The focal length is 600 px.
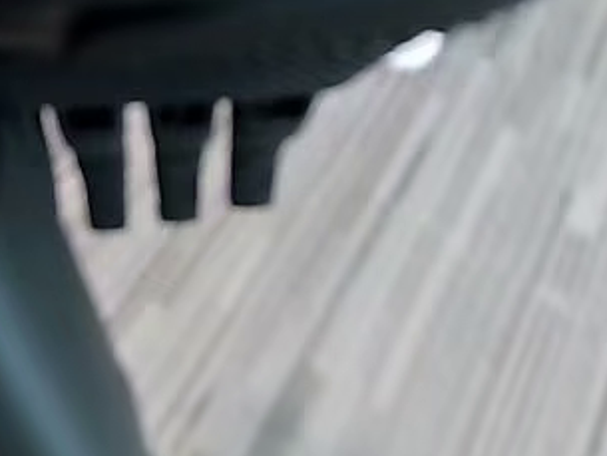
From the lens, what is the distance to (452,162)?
2.147 ft

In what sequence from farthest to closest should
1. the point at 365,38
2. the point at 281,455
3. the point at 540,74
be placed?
the point at 540,74 → the point at 281,455 → the point at 365,38

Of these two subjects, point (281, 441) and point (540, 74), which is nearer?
point (281, 441)

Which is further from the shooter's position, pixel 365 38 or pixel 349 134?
pixel 349 134

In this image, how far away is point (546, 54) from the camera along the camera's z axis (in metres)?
0.737

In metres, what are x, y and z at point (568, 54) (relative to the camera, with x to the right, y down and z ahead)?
(0.287, -0.195, 0.743)

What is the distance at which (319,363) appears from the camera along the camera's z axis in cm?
54.0

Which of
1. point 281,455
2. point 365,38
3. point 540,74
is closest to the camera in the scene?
point 365,38

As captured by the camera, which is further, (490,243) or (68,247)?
(490,243)

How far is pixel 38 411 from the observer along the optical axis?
2.46 inches

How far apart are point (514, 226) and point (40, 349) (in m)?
0.622

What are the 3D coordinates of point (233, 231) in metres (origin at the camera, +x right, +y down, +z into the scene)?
(-0.066, 0.004, 0.568)

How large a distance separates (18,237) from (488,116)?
0.676 m

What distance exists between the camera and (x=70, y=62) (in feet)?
0.187

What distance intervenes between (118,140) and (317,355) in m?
0.471

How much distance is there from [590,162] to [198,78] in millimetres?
696

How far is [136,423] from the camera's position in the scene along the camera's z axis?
88mm

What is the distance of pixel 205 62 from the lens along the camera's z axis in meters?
0.061

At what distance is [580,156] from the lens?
69.1 cm

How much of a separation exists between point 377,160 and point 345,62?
57.5 cm

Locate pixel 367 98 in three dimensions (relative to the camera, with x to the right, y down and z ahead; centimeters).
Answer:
(6.5, -13.8, 66.1)

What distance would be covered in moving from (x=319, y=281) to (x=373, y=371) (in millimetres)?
89

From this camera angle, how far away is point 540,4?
2.516 ft
